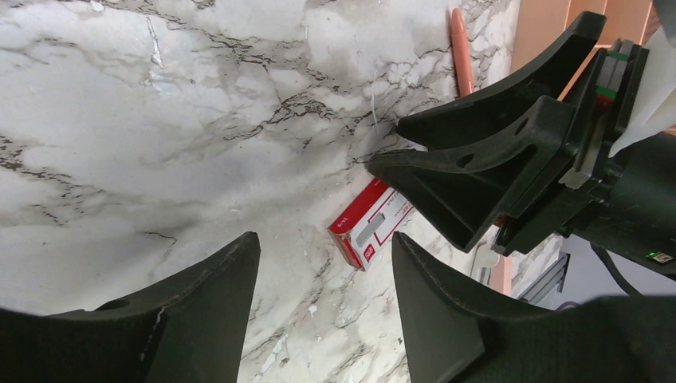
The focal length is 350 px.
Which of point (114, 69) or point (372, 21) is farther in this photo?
point (372, 21)

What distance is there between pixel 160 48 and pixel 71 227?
0.076 metres

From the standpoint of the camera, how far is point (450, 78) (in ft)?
0.903

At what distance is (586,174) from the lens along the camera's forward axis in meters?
0.115

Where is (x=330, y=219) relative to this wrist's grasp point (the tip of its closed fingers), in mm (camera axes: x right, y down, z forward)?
(0, -3, 71)

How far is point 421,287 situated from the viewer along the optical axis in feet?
0.313

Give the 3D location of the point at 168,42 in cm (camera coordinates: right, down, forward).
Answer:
(-6.8, -6.0, 13.5)

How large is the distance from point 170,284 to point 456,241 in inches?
6.18

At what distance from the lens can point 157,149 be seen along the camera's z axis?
14.1cm

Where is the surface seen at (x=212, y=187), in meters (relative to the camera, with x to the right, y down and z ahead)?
(-0.060, -0.004, 0.161)

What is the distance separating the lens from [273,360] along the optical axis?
216mm

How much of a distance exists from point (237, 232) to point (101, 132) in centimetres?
7.5

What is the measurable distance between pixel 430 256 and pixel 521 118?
0.069 m

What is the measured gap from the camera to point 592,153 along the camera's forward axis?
4.65 inches

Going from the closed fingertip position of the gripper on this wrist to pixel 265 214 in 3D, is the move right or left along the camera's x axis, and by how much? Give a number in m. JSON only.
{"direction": "left", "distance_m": 0.033}

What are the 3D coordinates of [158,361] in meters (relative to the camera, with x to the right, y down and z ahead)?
(-0.034, 0.031, 0.064)

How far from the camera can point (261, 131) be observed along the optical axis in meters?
0.172

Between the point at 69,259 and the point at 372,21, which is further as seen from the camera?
the point at 372,21

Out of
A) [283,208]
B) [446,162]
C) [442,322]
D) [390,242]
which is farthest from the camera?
[390,242]

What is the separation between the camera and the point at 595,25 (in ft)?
0.472

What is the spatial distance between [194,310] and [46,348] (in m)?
0.037

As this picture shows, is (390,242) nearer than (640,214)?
No

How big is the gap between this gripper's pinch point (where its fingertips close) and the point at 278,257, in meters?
0.060

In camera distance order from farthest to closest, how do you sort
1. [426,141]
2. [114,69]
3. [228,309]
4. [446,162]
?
[426,141] > [446,162] > [114,69] > [228,309]

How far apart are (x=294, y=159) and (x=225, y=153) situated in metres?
0.040

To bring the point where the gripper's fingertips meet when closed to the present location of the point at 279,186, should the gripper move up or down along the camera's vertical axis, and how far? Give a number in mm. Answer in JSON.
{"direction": "up", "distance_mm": 24}

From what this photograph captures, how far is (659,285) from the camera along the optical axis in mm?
599
